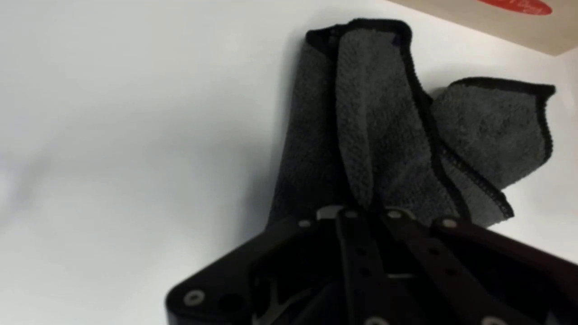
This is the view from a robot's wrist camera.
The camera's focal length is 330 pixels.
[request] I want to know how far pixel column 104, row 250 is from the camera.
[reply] 18.4 centimeters
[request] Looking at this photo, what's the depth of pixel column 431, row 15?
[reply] 21.1 centimeters
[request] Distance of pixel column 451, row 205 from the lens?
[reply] 16.4 centimeters
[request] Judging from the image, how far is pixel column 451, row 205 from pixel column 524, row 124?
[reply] 6.5 centimeters
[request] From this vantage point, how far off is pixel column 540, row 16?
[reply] 19.3 centimeters
